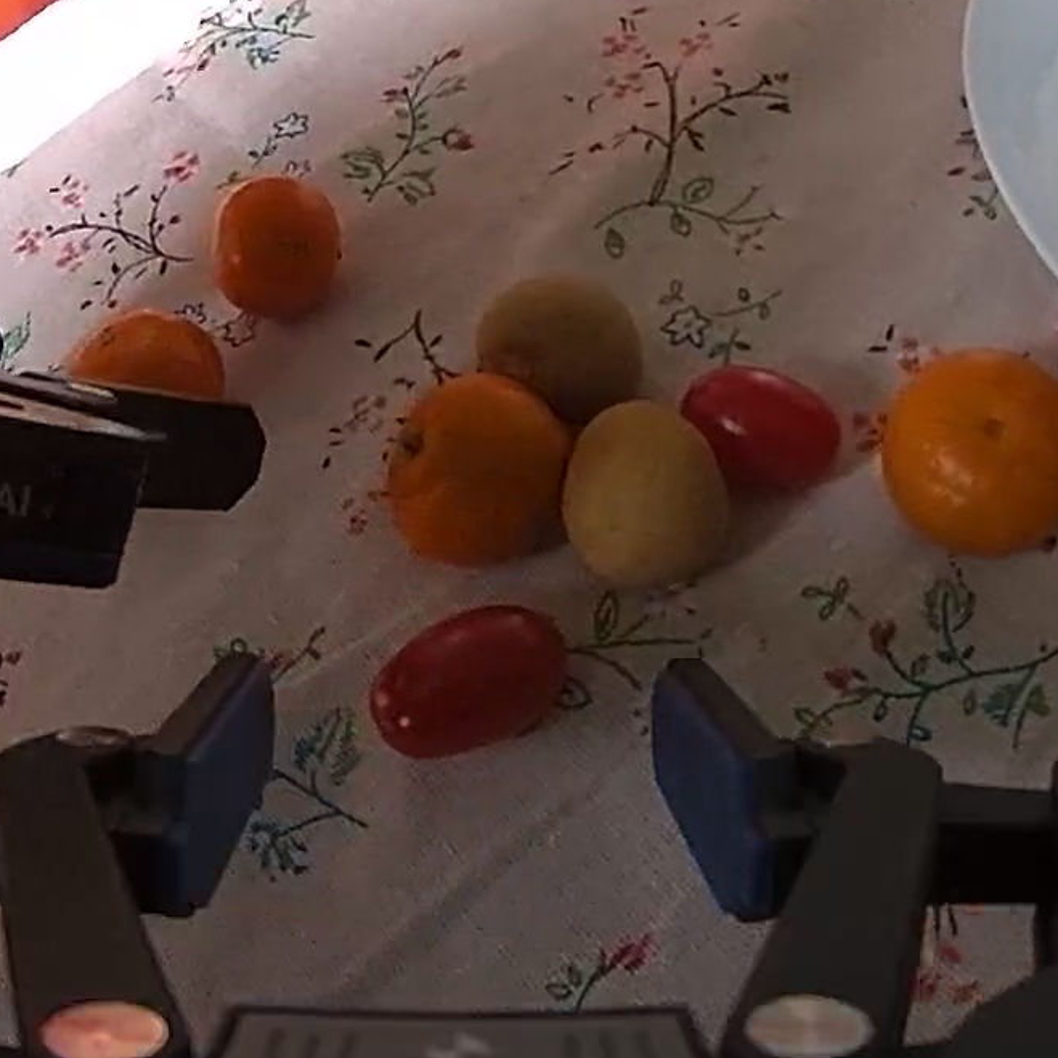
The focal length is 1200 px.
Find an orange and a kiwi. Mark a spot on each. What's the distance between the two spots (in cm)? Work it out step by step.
Orange: at (983, 442), depth ≈ 16.7 cm
Kiwi: at (564, 341), depth ≈ 20.6 cm
Gap in the image plane ≈ 6.2 cm
Depth gap = 20.6 - 16.7 = 3.9 cm
Straight-line distance = √(gap in the image plane² + depth gap²) = √(6.2² + 3.9²) = 7.3 cm
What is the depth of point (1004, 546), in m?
0.17
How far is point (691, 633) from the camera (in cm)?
18.7
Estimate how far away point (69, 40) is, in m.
0.36
